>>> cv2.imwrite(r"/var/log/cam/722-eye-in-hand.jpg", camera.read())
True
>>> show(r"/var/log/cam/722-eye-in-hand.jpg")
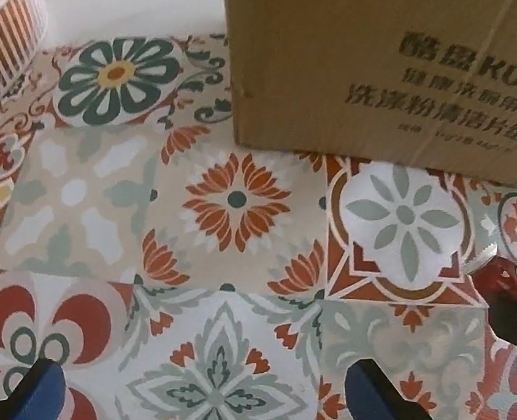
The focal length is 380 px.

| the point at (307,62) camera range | 15.1 centimetres |
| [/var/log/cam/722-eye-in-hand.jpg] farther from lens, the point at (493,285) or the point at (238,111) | the point at (238,111) |
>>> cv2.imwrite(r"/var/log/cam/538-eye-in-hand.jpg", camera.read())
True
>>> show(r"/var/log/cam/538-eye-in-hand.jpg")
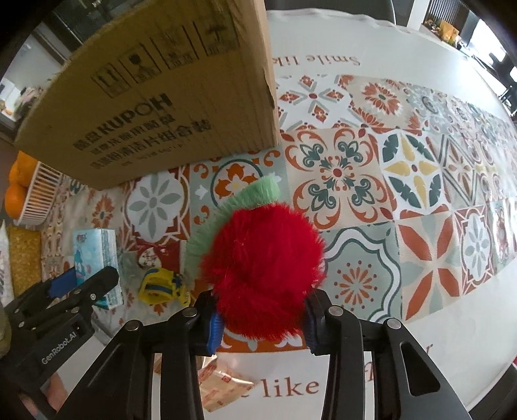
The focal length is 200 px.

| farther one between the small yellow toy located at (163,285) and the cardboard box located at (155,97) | the small yellow toy |
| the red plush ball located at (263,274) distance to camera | 8.7 centimetres |
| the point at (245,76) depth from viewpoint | 8.8 centimetres |
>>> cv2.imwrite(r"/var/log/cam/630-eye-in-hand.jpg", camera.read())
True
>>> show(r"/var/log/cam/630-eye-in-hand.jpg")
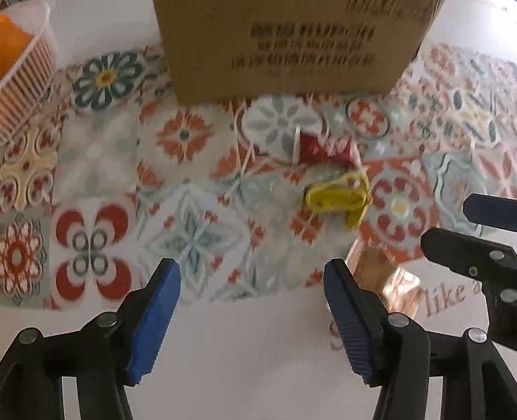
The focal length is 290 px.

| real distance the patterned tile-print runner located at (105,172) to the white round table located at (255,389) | 22.8 centimetres |
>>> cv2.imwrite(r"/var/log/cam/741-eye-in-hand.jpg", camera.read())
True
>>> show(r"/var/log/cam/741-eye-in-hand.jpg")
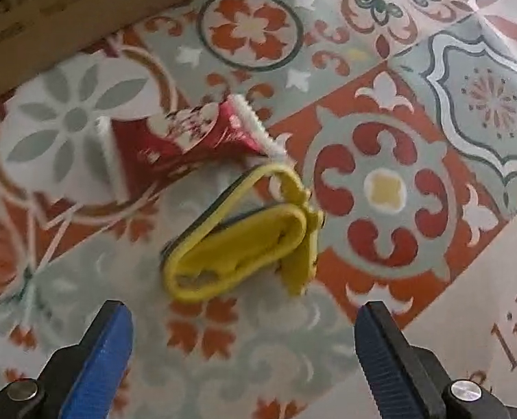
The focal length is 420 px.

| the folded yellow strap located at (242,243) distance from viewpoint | 14.3 centimetres |
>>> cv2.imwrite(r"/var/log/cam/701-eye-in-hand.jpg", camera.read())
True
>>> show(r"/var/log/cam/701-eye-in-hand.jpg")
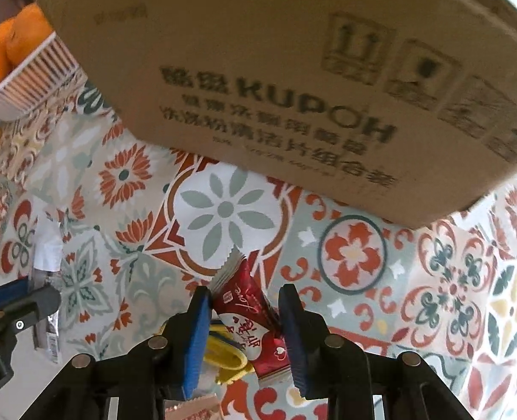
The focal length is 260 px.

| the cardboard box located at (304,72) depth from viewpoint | 8.1 centimetres |
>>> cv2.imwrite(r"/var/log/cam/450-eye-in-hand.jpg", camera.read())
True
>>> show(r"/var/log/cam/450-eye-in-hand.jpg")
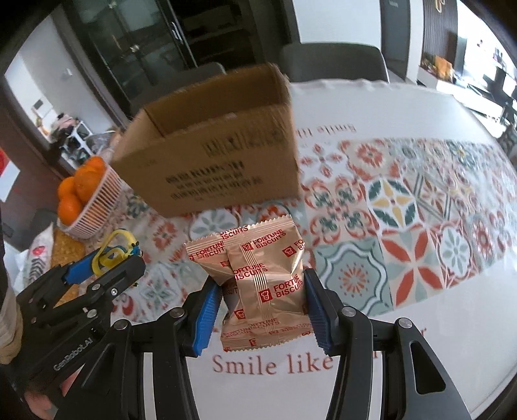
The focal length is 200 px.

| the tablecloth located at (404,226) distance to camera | 23.1 centimetres |
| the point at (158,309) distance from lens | 25.1 centimetres |
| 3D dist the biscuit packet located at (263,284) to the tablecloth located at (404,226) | 24.6 centimetres |
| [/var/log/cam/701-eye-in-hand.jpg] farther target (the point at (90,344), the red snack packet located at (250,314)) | the point at (90,344) |
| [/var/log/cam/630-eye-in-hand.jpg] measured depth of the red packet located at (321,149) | 23.9 centimetres |
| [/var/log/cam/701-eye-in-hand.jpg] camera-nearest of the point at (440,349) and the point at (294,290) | the point at (294,290) |
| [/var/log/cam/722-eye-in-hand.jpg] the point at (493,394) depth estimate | 15.5 centimetres |
